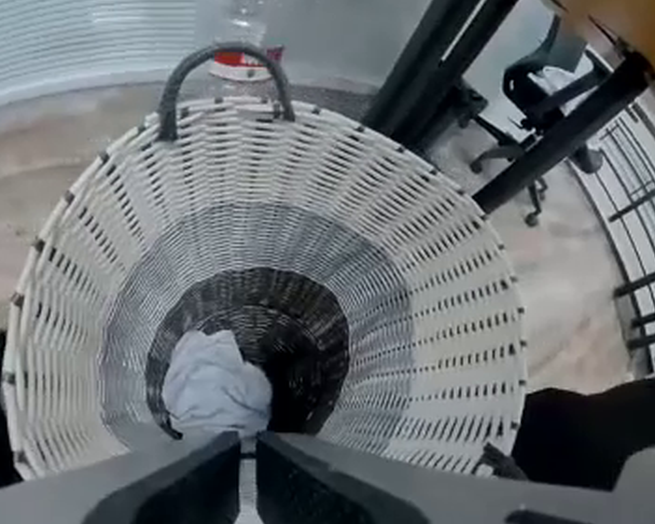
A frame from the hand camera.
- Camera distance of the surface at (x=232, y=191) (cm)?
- approx. 32.4 cm
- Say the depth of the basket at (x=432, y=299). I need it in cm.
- approx. 37.9 cm
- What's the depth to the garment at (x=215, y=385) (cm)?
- approx. 38.5 cm
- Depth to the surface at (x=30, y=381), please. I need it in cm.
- approx. 9.4 cm
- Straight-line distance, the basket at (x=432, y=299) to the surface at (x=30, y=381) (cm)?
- approx. 41.7 cm
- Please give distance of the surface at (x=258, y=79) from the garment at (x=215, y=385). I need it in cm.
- approx. 78.9 cm
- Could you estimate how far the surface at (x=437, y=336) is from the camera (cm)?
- approx. 34.8 cm
